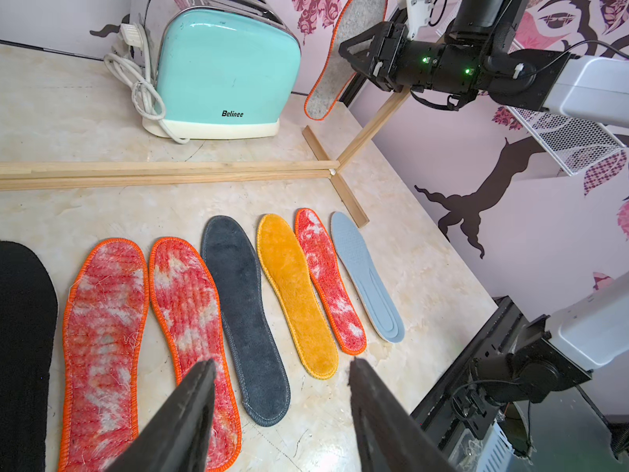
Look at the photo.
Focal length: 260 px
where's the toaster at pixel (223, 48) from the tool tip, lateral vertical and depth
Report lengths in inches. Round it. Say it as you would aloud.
left by three inches, up by five inches, forward by fifteen inches
